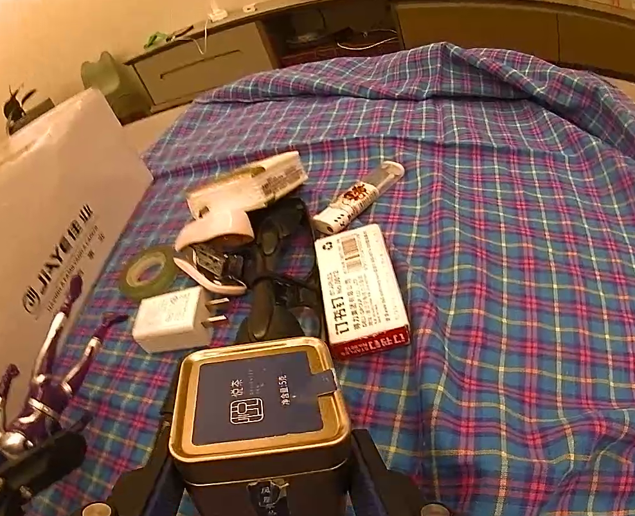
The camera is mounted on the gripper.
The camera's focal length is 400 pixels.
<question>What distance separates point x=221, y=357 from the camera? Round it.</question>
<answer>~5 inches</answer>
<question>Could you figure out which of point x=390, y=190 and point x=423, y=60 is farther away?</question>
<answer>Point x=423, y=60</answer>
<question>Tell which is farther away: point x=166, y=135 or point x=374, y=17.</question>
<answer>Point x=374, y=17</answer>
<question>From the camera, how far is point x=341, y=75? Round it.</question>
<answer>~17 inches</answer>
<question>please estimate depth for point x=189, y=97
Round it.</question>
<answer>~63 inches</answer>
